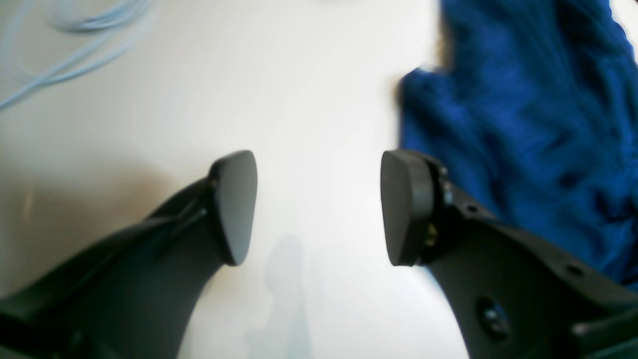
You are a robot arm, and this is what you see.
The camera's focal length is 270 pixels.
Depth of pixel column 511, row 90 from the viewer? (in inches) ~10.2in
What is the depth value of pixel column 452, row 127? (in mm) ~234mm
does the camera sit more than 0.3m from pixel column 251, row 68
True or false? false
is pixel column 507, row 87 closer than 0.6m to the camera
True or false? true
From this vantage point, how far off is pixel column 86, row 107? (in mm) ~233mm
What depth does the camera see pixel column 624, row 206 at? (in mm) ~226mm
